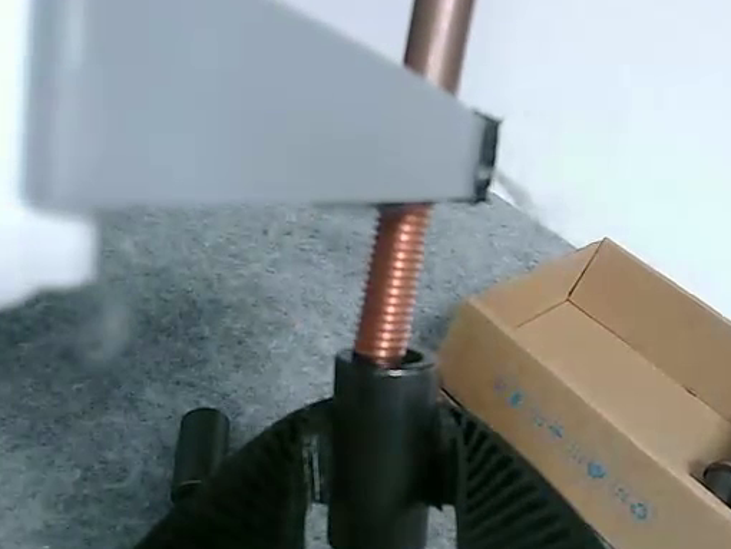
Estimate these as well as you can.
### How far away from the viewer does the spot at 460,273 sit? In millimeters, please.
405 mm

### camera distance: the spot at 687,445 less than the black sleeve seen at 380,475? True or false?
false

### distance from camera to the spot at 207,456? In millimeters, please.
232 mm

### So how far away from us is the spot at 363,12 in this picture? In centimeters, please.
56.1 cm

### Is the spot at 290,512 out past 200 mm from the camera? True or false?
false

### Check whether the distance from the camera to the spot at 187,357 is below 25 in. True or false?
true

